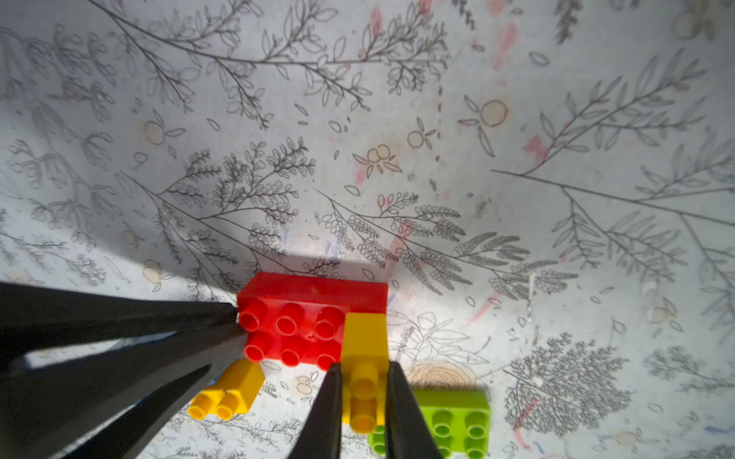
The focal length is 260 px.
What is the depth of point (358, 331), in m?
0.092
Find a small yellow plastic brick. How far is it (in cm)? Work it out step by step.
Location: (366, 362)
Opposite edges: (342, 373), (387, 373)
Span in pixels = 387 − 342 = 45 px
Physical span ≈ 1.5 cm
Depth = focal length × physical span / span in pixels = 260 × 1.5 / 45 = 8.7 cm
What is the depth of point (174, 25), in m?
0.093
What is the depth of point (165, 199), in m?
0.118
